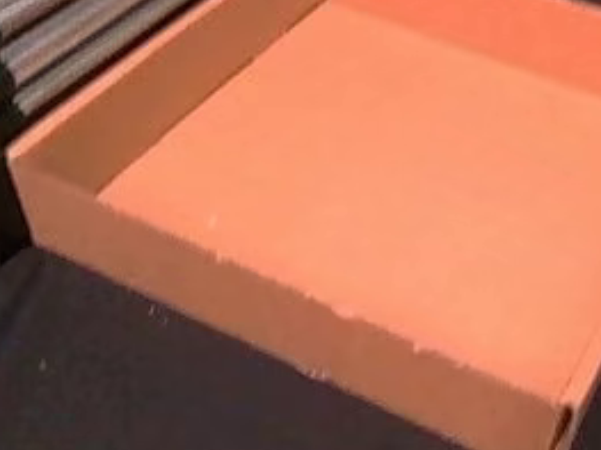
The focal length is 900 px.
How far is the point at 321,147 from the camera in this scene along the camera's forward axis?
1.195 feet

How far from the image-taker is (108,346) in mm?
298

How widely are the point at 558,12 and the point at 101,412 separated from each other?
9.61 inches

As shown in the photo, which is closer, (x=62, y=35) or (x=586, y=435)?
(x=586, y=435)

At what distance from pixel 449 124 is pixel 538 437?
0.167m

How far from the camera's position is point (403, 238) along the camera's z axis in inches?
12.83

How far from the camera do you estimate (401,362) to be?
0.833 feet

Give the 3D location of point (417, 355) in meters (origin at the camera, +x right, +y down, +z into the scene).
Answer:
(0.032, 0.036, 0.247)

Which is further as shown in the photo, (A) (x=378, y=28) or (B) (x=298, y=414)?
(A) (x=378, y=28)

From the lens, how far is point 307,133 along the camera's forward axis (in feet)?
1.215

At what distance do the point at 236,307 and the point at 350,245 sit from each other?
5.8 centimetres

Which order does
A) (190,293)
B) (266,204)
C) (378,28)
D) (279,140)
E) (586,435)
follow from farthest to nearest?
(378,28)
(279,140)
(266,204)
(190,293)
(586,435)

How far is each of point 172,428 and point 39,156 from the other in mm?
104

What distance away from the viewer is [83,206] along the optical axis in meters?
0.298

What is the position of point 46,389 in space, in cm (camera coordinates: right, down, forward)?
(-7.5, 5.0, 28.7)

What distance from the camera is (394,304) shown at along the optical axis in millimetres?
303

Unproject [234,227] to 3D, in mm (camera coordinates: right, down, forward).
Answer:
(-23, 1, 333)

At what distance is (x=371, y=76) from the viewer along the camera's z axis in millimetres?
400

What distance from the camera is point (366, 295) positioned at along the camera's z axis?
306 mm

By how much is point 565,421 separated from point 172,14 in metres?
0.232

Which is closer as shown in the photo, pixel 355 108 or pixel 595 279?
pixel 595 279

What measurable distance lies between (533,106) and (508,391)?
18.2cm

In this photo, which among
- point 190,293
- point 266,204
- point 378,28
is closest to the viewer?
point 190,293
